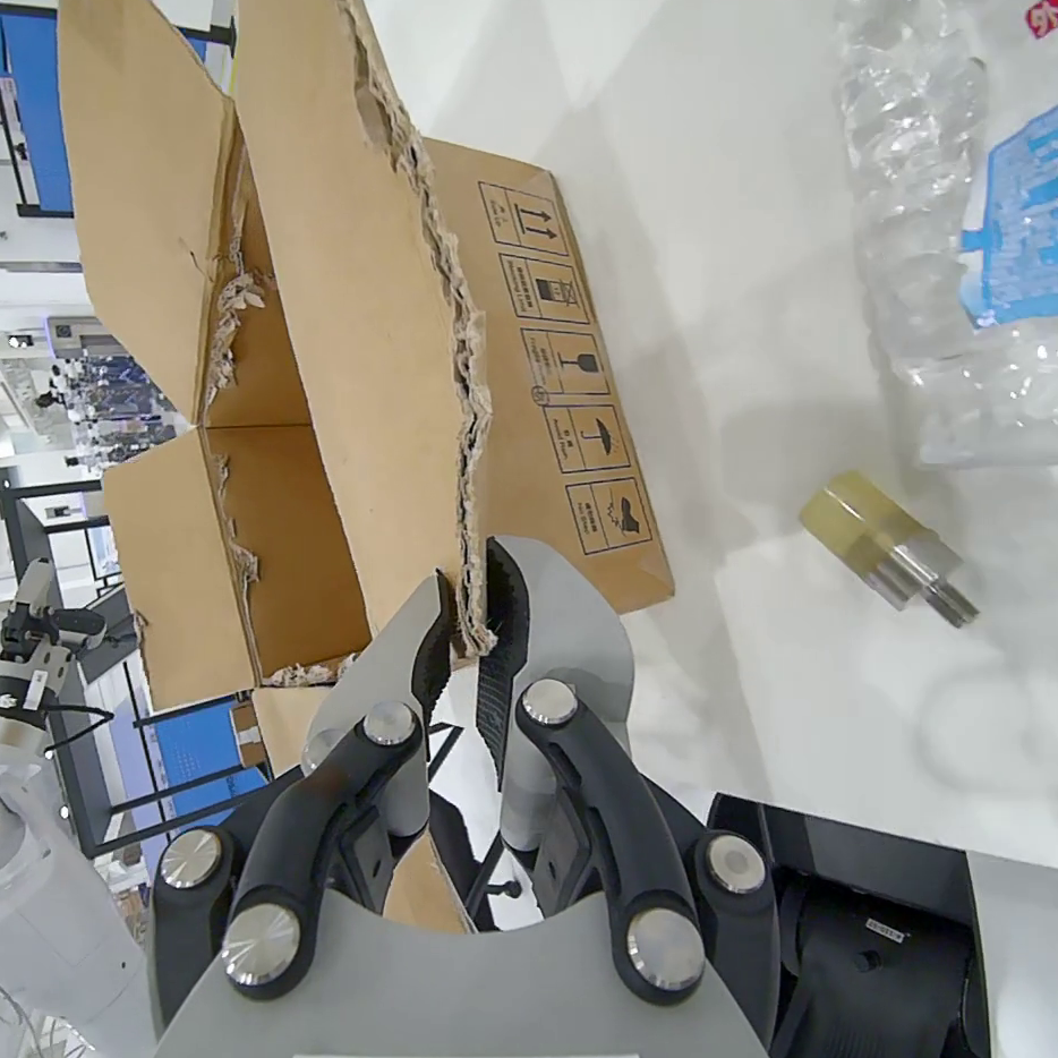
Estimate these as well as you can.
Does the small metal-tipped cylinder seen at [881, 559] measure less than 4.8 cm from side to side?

Yes

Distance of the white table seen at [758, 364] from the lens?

Looks like 21.3 cm.

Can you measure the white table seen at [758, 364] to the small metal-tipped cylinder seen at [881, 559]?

Approximately 9.2 cm.

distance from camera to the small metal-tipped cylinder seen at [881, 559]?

It's about 17.4 cm away.

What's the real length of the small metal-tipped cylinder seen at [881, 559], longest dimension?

My estimate is 6.2 cm.

